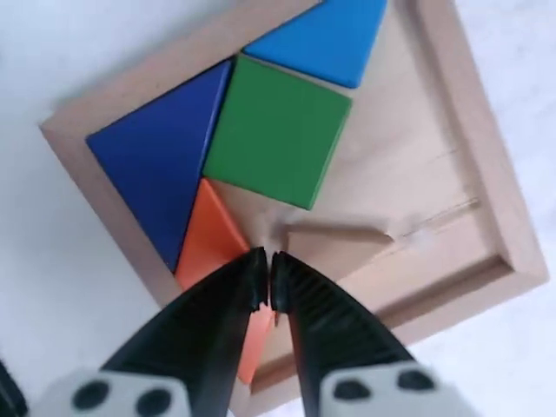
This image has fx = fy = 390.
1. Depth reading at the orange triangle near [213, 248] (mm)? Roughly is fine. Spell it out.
one hundred twenty-four millimetres
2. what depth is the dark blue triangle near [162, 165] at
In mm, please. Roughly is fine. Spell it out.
one hundred seventeen millimetres
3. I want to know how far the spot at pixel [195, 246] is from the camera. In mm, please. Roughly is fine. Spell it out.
one hundred twenty-four millimetres
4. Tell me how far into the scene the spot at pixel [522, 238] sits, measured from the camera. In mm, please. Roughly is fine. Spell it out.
one hundred thirty-two millimetres
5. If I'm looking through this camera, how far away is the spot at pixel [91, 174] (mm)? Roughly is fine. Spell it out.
one hundred eighteen millimetres
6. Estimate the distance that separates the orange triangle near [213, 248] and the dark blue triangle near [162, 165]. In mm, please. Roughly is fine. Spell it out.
thirty millimetres
